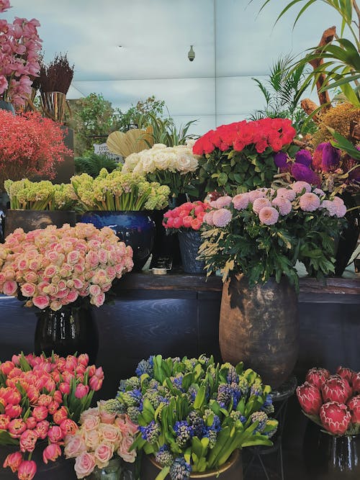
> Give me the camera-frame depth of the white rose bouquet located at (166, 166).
Around 3.7 m.
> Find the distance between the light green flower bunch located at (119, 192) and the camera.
3.6 m.
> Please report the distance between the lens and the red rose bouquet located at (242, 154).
I'd say 3.5 m.
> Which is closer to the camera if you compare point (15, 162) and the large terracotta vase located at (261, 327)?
It looks like the large terracotta vase located at (261, 327) is nearer.
